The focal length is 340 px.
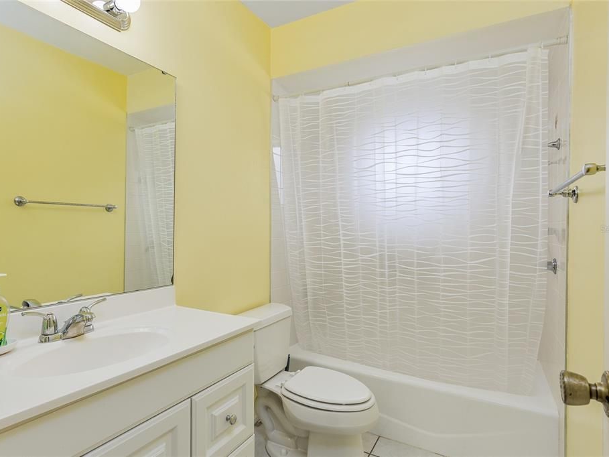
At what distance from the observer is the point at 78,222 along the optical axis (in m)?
1.19

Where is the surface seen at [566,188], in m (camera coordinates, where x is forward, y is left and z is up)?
(1.43, -1.08, 0.16)

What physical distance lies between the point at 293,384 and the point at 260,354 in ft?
0.71

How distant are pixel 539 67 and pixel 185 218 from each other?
1.77 meters

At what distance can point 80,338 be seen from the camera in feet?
3.42

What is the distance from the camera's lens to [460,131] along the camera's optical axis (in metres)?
1.75

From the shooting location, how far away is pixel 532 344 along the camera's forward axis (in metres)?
1.66

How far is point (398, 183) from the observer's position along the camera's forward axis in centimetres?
189

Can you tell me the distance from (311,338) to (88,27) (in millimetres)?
1932

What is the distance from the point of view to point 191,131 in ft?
5.29

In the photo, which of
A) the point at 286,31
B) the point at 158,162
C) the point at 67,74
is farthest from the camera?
the point at 286,31

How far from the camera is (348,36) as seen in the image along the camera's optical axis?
1.96 m

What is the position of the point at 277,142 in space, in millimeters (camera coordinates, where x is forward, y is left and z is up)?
(2293, 182, 581)

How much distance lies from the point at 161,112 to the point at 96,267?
0.70 metres

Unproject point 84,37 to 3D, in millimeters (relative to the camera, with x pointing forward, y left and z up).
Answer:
(1183, 778, 677)

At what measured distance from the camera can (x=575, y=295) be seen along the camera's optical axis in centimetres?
136

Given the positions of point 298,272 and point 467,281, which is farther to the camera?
point 298,272

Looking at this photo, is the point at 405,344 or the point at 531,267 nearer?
the point at 531,267

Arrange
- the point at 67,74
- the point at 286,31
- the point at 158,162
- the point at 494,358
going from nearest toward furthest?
the point at 67,74
the point at 158,162
the point at 494,358
the point at 286,31

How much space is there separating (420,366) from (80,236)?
1.77m

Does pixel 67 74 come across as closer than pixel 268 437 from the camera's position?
Yes

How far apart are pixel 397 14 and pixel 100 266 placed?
6.23 feet

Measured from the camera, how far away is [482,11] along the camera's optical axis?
1.65 meters
